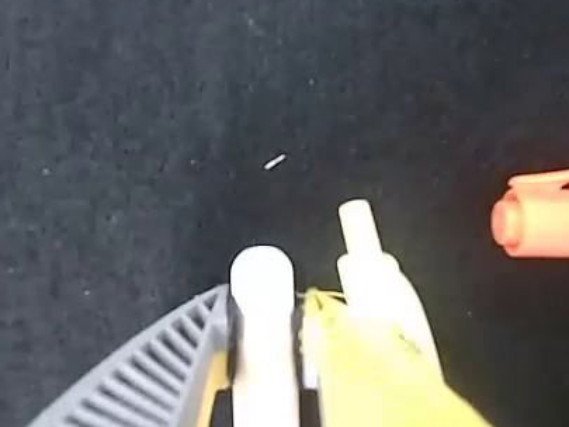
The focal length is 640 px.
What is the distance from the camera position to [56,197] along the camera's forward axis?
0.167 metres

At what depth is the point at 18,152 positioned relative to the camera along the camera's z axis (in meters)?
0.164

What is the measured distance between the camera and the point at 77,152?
0.164 meters

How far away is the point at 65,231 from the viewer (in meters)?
0.170

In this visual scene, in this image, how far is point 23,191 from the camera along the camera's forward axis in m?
0.167

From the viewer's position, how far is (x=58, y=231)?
0.170 metres
